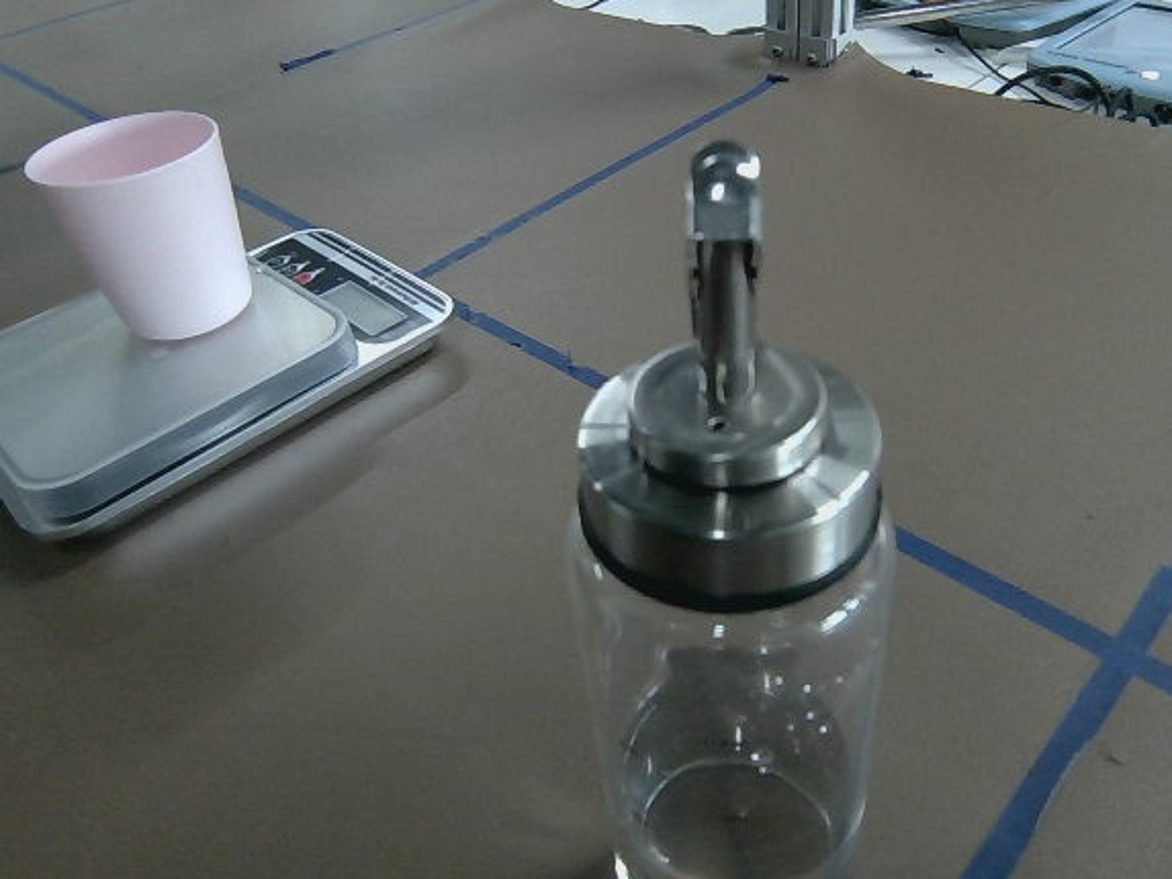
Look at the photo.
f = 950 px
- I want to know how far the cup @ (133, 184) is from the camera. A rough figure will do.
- 0.37 m
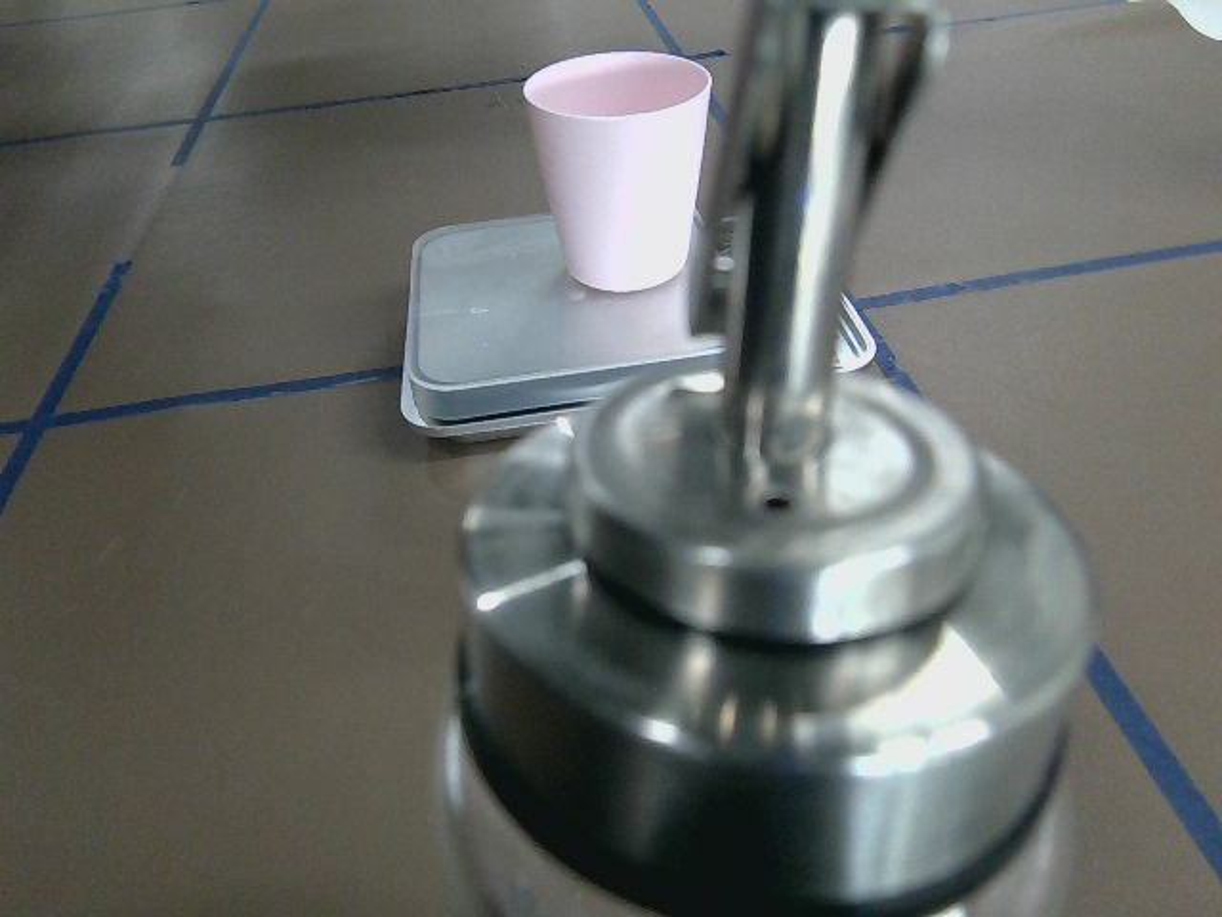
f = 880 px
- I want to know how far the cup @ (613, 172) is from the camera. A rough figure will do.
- 0.35 m
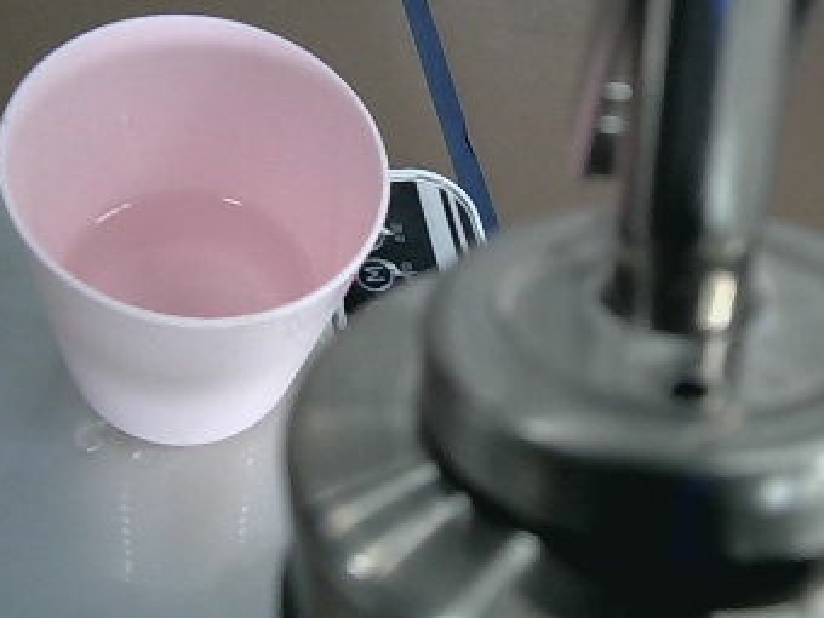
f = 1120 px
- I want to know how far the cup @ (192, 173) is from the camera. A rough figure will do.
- 0.27 m
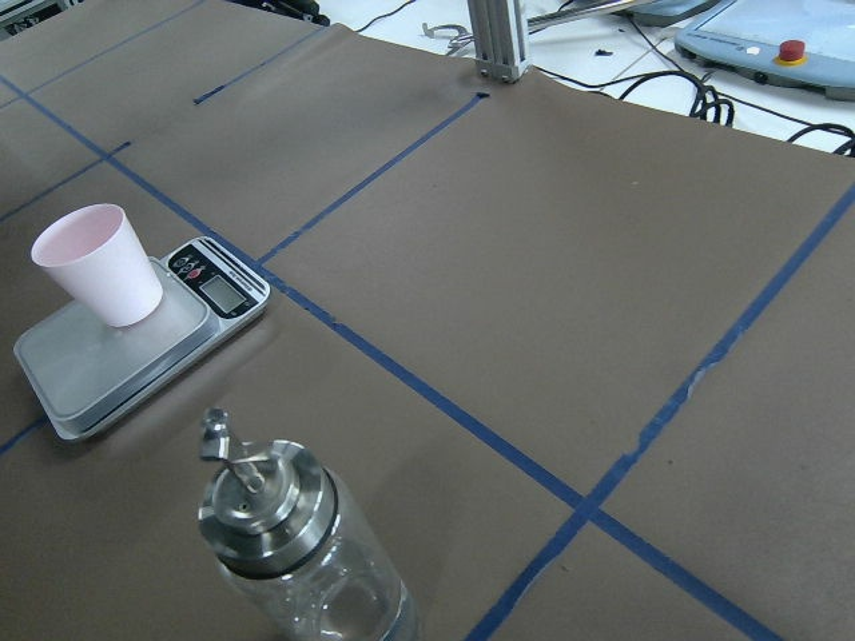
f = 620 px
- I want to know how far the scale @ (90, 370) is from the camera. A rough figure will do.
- 0.50 m
